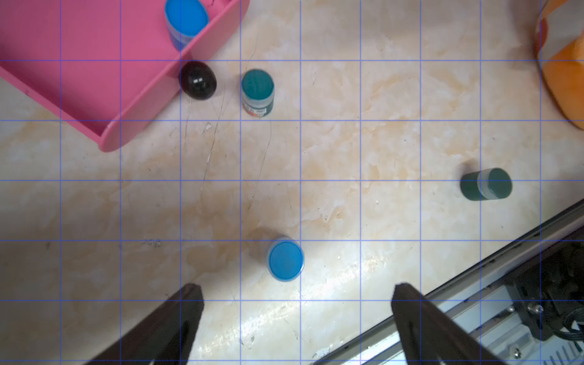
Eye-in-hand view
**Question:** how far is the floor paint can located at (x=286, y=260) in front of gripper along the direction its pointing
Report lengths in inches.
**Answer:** About 2.6in.

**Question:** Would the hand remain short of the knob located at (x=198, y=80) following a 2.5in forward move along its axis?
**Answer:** Yes.

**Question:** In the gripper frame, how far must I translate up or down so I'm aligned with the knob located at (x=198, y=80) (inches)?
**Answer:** 3.1in up.

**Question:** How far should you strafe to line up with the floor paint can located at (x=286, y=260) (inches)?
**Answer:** 0.3in left.

